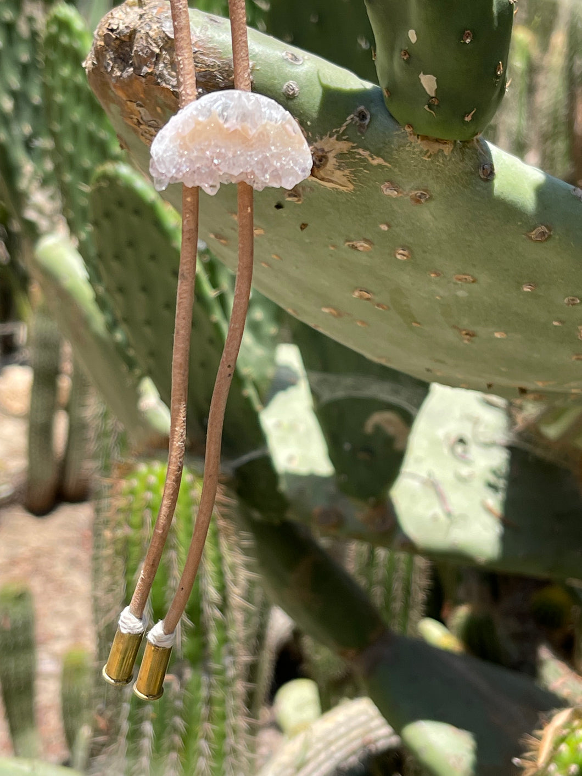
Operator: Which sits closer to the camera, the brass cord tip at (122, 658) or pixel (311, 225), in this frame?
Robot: brass cord tip at (122, 658)
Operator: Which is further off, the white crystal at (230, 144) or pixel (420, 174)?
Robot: pixel (420, 174)
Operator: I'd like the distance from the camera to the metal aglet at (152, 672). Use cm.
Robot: 26.1
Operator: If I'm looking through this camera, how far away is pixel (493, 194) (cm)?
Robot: 29.7
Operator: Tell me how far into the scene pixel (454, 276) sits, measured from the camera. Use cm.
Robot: 31.6
